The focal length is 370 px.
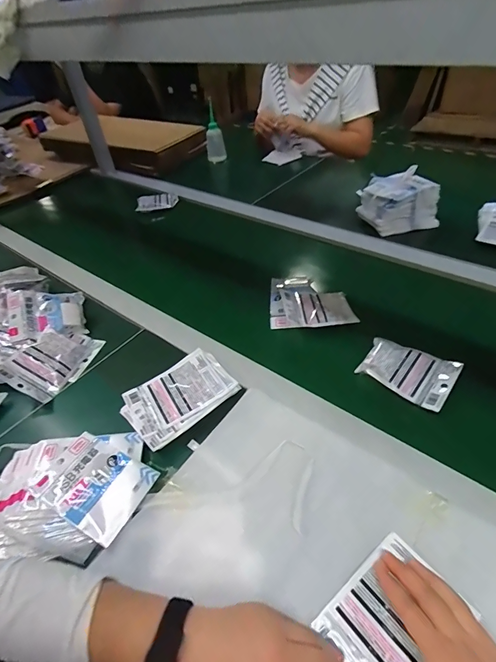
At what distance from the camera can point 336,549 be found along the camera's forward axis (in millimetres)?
397

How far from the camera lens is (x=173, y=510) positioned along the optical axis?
441mm

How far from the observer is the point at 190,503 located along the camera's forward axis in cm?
44.6

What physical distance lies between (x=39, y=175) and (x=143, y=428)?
1.219 metres

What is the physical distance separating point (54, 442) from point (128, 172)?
3.361ft

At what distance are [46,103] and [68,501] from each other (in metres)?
2.136

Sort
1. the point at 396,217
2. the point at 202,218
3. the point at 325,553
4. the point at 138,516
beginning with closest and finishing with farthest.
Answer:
the point at 325,553
the point at 138,516
the point at 396,217
the point at 202,218

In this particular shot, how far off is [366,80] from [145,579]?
1.378 meters

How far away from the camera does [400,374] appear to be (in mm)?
556

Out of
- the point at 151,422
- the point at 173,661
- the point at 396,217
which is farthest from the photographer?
the point at 396,217

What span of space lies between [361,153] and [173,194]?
2.332ft

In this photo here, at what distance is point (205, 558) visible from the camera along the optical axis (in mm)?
403

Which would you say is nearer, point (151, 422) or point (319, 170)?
point (151, 422)

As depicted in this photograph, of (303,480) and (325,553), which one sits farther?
(303,480)

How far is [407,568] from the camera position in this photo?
1.208ft

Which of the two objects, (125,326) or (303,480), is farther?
(125,326)

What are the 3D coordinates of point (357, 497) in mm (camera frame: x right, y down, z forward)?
(130, 197, 437)

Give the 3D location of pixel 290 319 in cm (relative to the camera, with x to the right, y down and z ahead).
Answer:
(7.4, -2.1, 64.7)

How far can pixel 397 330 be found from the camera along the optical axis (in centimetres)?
79.1

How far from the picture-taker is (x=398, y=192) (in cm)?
81.7

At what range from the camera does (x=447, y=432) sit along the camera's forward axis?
1.784 feet

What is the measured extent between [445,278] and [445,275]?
0.047 feet

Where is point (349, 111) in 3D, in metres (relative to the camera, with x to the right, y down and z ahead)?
(0.333, -0.721, 1.213)
